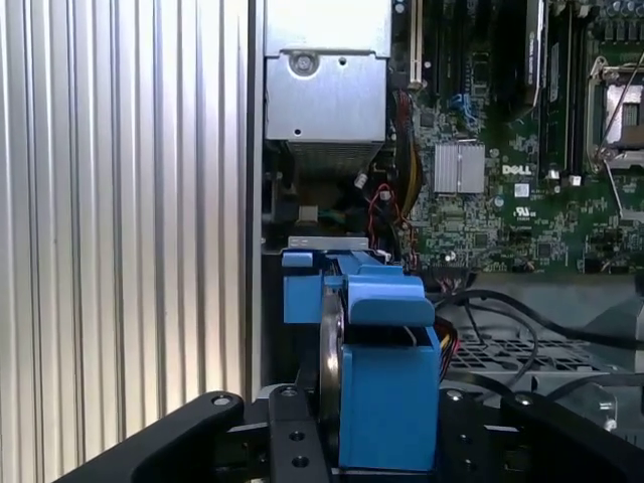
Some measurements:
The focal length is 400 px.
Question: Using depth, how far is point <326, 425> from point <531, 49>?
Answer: 11.8 in

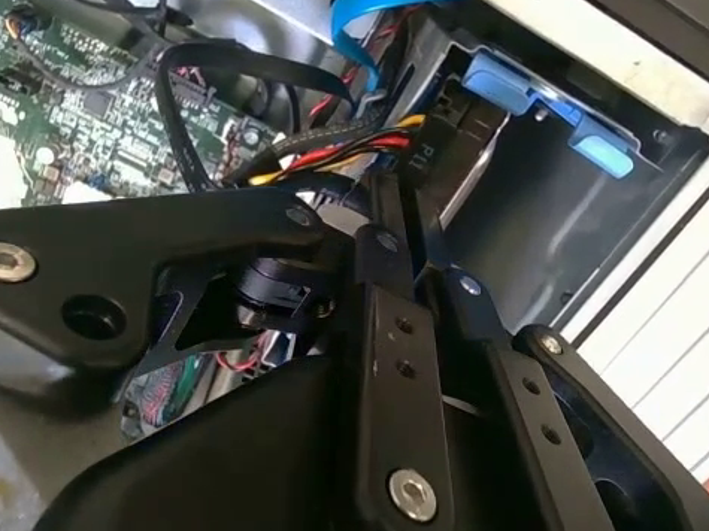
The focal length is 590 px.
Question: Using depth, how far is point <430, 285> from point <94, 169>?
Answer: 9.3 in

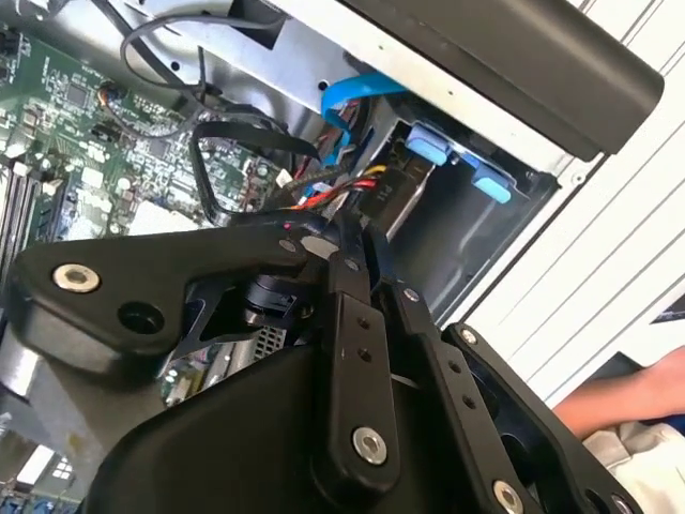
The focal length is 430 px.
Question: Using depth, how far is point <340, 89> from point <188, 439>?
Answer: 5.3 in

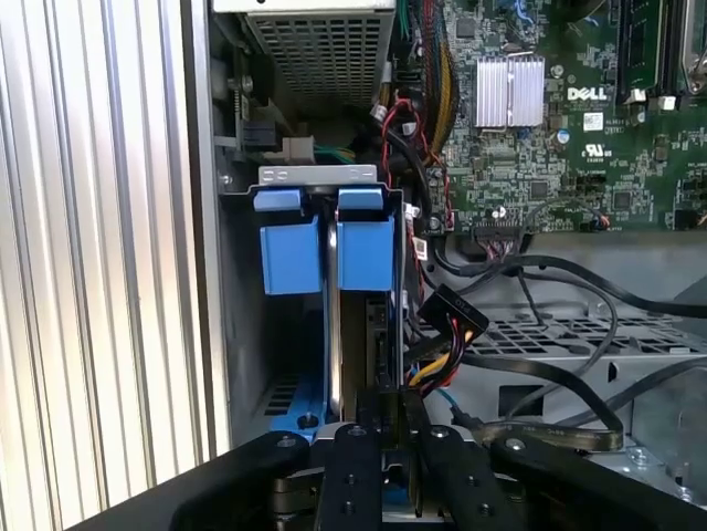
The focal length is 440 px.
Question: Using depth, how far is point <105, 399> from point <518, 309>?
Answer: 12.5 in

